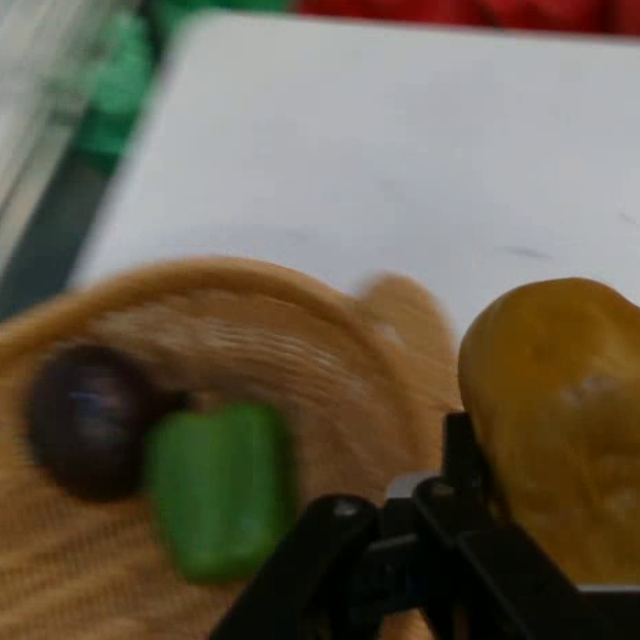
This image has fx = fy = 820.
Tell me if the green bell pepper would slide into a 20 centimetres opening without touching the sides.
yes
I'm about to grab the dark purple round vegetable. How wide is it (centimetres)?
6.4 centimetres
From where this photo was taken, how far away is the green bell pepper (centimetres)?
38.5 centimetres
